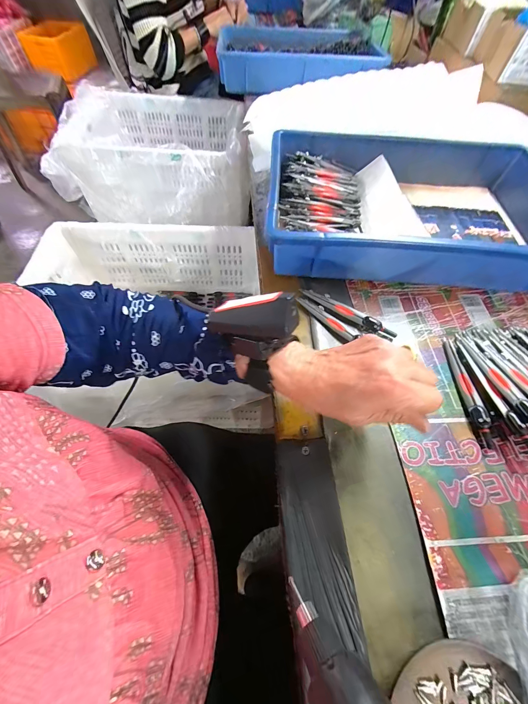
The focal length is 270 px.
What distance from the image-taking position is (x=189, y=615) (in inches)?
9.71

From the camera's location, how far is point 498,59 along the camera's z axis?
0.525m

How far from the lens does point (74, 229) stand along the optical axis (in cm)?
61.2

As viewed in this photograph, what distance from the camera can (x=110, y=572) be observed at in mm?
191

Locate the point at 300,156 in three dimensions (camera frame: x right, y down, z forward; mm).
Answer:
(61, -329, 459)

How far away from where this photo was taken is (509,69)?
511 mm

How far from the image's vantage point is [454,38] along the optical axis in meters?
0.633

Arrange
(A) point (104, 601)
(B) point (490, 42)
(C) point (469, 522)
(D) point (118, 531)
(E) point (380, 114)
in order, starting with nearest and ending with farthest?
(A) point (104, 601) < (D) point (118, 531) < (C) point (469, 522) < (B) point (490, 42) < (E) point (380, 114)

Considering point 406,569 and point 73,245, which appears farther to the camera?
point 73,245

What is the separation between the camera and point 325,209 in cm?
42.3

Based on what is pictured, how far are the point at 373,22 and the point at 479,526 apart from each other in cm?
117.5

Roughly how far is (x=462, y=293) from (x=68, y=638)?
0.510m

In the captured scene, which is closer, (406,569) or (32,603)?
(32,603)

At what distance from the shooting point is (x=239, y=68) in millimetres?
666

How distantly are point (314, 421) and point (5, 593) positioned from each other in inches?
9.46

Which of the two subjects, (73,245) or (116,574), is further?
(73,245)

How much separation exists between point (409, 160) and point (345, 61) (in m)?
0.442

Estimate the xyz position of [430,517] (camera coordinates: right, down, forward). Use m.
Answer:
(0.148, 0.146, 0.241)

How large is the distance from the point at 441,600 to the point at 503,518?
0.094 meters

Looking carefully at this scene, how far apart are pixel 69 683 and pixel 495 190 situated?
2.601 ft

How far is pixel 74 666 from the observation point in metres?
0.150

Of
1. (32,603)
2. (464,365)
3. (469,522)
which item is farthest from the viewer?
(464,365)

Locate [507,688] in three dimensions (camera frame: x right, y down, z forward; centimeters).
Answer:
(16.4, 22.6, 18.4)
